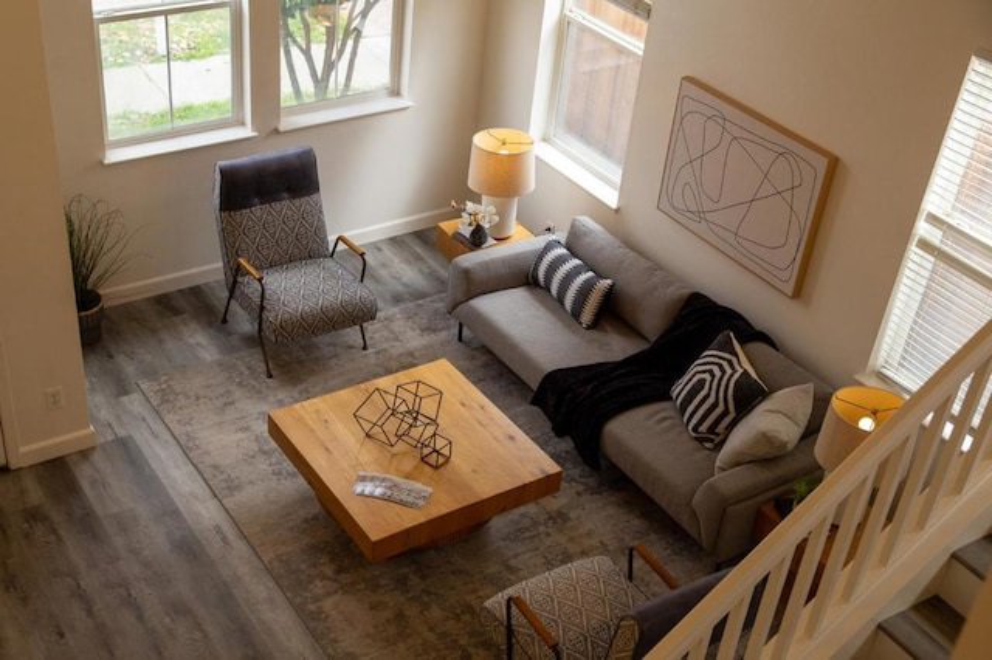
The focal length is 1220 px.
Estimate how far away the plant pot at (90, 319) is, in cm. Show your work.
Endpoints: (90, 290), (90, 346)
Physical span: about 31.7 cm
Apparent span = 346 - 290 = 56 px
Distance from the camera = focal length * physical span / apparent span = 1220 * 31.7 / 56 = 690.6 cm
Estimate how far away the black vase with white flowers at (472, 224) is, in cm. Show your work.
Endpoints: (474, 202), (474, 249)
Physical span: about 28.8 cm
Apparent span = 249 - 202 = 47 px
Distance from the camera = focal length * physical span / apparent span = 1220 * 28.8 / 47 = 747.6 cm
